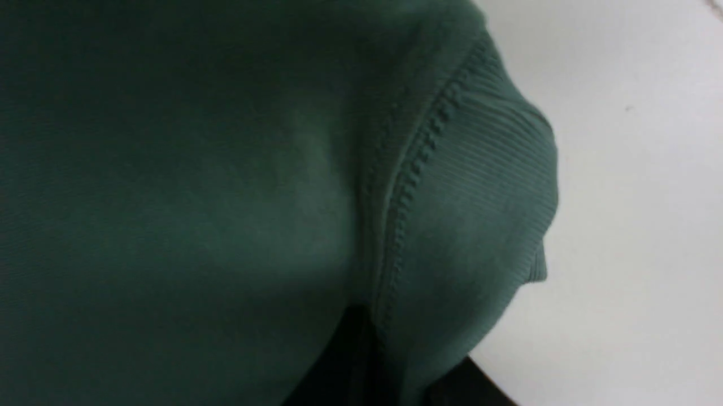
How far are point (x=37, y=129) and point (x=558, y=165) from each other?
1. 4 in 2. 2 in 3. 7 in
1. 4 in
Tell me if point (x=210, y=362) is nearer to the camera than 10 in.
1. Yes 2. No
1. Yes
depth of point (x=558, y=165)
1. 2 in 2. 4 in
2. 4 in
